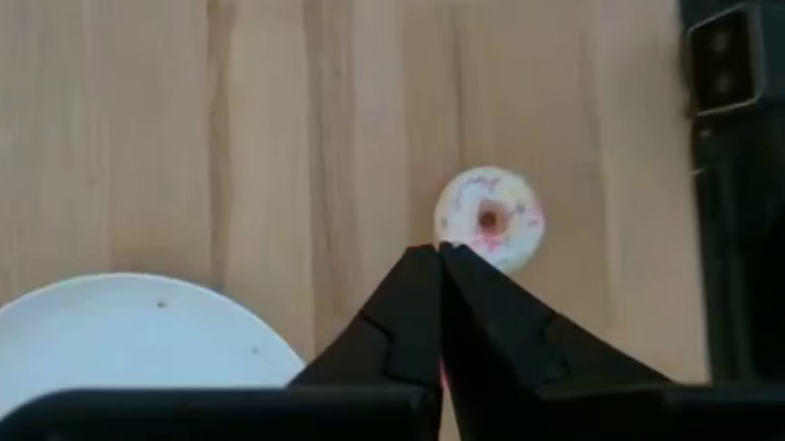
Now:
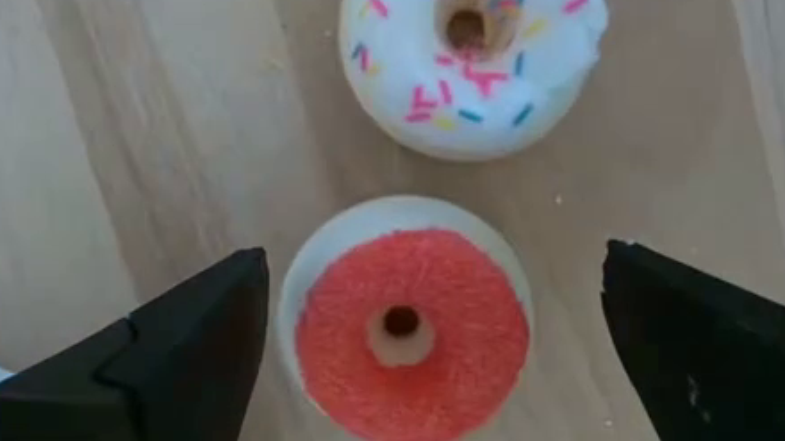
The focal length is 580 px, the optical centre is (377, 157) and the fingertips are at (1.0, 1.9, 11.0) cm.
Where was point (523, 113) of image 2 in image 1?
[505, 259]
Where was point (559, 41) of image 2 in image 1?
[524, 235]
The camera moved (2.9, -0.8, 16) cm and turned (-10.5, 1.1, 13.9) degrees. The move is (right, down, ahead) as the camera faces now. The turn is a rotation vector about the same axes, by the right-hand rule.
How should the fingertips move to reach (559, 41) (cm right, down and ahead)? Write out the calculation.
Same point in image 1: (524, 235)
Lens distortion: small
Without the rotation = (524, 235) rotated by (10.5, -1.1, -13.9) degrees = (513, 93)
Shift in y = 93 - 41 = 52 px
Pixels from centre = 93 - 157 = -64 px
Depth = (focal length * move down - pixels from centre * move ahead) / shift = (580 * (-0.8) - (-64) * 16) / 52 = (-464 - (-1024)) / 52 = 560 / 52 = 10.8 cm
Right of the camera = (x - centre x) * depth / focal length = (559 - 377) * 10.8 / 580 = 3.4 cm
Down from the camera = (y - centre y) * depth / focal length = (41 - 157) * 10.8 / 580 = -2.2 cm
From the fingertips = (right, down, depth) - fingertips = (3.4, -2.2, 10.8) - (1.0, 1.9, 11.0) = (2.4, -4.1, -0.2) cm
Would closing now pinch that exact spot? no
